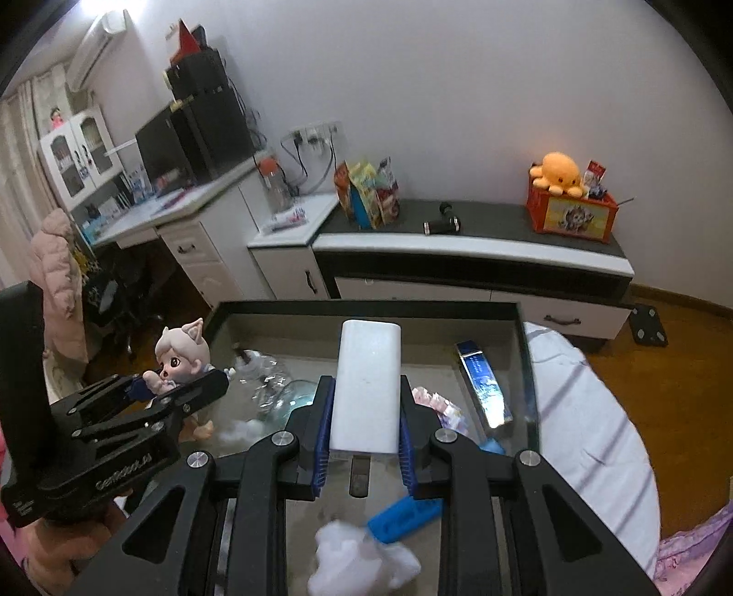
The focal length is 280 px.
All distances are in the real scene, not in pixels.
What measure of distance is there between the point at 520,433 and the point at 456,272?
78.7cm

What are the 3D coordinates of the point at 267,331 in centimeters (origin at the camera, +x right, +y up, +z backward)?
(-9.4, -1.7, -27.3)

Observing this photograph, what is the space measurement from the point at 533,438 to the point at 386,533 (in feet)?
0.35

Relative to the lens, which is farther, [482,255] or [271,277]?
[271,277]

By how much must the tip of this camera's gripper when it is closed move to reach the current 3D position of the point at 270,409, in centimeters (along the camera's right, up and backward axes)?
(-7.0, -3.6, -7.0)

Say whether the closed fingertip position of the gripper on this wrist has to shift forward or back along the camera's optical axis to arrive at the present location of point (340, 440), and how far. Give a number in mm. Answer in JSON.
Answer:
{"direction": "back", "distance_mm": 46}

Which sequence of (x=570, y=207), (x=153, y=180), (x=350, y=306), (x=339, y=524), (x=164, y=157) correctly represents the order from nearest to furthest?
1. (x=339, y=524)
2. (x=350, y=306)
3. (x=570, y=207)
4. (x=164, y=157)
5. (x=153, y=180)

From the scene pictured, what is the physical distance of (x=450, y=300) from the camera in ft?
0.68

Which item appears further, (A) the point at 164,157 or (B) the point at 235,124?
(A) the point at 164,157

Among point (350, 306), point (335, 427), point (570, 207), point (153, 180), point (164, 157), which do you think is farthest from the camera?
point (153, 180)

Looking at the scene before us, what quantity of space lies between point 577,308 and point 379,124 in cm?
99.5

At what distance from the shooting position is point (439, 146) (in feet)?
3.00

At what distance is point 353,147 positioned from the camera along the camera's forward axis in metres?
1.02

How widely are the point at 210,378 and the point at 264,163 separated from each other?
118.1 cm

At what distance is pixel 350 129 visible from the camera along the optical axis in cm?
96.0

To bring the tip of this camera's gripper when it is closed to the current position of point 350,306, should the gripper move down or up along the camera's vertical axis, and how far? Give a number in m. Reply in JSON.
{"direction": "up", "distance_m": 0.043}

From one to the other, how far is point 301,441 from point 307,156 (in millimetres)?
1272

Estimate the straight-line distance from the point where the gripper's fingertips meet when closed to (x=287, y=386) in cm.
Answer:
10.9

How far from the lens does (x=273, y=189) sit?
112.3cm

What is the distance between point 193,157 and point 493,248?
3.794ft

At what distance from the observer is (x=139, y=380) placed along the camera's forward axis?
0.15m

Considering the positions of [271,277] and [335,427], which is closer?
[335,427]

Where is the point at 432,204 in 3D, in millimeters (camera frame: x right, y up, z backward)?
(285, 441, -1050)

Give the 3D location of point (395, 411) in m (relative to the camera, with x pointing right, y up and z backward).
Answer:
(0.011, -0.032, -0.090)

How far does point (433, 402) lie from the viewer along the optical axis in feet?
0.58

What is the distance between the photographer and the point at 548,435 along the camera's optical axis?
16.3cm

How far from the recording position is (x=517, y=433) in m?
0.16
